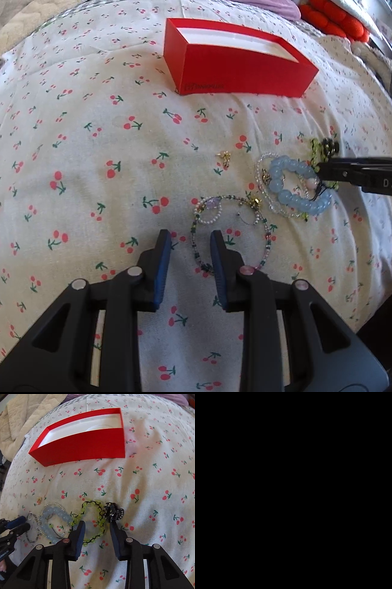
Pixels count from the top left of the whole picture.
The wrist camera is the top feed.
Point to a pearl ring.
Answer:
(209, 210)

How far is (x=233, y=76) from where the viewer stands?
0.153 m

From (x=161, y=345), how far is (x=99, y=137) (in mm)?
154

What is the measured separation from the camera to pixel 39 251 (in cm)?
9.2

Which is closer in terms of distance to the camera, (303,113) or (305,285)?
(305,285)

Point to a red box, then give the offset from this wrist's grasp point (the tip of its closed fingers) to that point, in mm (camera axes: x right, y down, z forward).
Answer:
(243, 75), offset (53, -151, 22)

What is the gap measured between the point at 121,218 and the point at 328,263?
172 millimetres

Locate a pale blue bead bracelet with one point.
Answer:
[296,183]

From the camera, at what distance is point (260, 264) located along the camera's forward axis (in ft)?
0.390

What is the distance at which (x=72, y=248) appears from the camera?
99 mm

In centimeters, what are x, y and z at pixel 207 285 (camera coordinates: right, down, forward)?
(0.8, 5.7, 10.8)

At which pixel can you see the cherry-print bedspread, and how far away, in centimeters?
(76, 181), 11.2 centimeters

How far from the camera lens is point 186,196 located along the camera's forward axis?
0.126m

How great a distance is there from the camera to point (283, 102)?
7.28 inches

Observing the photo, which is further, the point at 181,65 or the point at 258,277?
the point at 181,65

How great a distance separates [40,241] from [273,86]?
268 mm

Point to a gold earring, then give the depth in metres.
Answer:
[223,157], 0.143 metres

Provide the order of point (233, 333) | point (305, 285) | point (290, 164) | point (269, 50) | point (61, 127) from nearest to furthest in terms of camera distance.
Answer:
point (305, 285) < point (233, 333) < point (61, 127) < point (290, 164) < point (269, 50)

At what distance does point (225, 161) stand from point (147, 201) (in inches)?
2.66

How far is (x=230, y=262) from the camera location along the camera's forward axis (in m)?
0.088

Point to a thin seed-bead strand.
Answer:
(268, 241)

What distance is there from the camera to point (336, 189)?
6.27 inches

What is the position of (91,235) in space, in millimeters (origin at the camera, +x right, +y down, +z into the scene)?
(-67, 26, 105)
